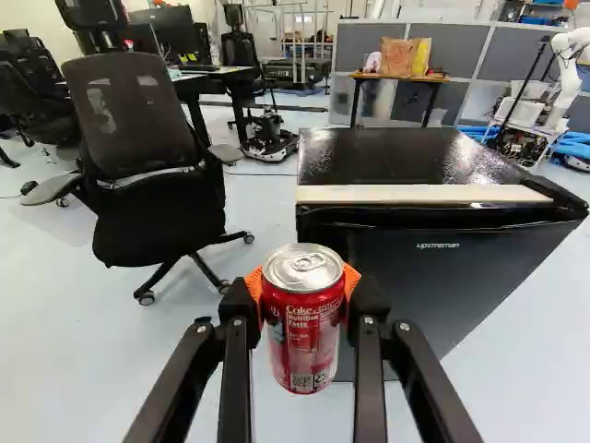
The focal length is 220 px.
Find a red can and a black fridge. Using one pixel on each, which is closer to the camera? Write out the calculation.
Red can: at (302, 324), depth ≈ 14.3 cm
Black fridge: at (442, 276), depth ≈ 41.9 cm
Comparison: 14.3 < 41.9
Answer: red can
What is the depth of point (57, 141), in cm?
167.6
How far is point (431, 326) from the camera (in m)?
0.549
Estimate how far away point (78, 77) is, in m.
0.667
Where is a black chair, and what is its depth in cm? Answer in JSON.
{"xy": [152, 156], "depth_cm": 91.9}
